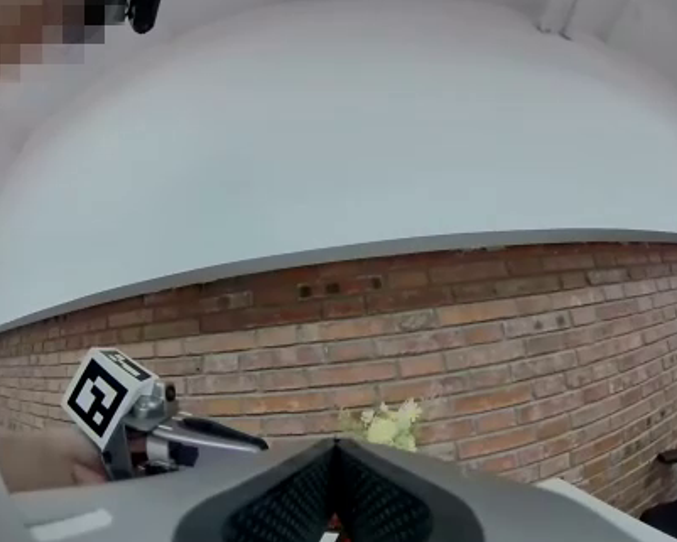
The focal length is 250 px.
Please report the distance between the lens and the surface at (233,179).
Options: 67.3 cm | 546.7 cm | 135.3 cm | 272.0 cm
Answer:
67.3 cm
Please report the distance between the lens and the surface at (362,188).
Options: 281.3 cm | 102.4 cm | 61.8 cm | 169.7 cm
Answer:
61.8 cm
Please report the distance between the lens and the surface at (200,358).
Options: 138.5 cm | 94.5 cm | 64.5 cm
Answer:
64.5 cm
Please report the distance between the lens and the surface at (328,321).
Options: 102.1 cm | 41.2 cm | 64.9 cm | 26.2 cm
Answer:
64.9 cm
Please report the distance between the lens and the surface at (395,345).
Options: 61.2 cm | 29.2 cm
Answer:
61.2 cm
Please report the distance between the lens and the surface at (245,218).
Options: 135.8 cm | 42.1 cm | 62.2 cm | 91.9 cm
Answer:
62.2 cm
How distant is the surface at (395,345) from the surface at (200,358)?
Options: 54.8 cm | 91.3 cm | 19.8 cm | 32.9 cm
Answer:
54.8 cm
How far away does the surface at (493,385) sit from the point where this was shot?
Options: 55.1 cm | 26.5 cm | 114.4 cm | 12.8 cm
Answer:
55.1 cm
